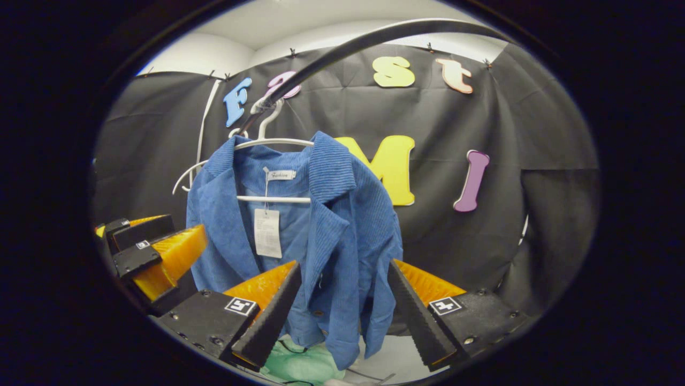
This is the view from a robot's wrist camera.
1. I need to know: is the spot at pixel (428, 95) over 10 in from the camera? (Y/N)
Y
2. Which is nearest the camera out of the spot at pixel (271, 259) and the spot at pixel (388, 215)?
spot at pixel (388, 215)
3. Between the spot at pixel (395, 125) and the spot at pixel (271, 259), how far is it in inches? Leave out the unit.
27.0
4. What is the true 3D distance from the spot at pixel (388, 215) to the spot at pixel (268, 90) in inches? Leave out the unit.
38.2
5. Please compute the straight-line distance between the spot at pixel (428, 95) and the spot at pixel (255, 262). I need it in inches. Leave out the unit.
36.3
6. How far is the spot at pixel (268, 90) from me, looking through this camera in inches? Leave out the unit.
27.5
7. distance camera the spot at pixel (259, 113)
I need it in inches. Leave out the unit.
9.6
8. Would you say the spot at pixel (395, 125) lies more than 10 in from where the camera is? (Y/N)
Y
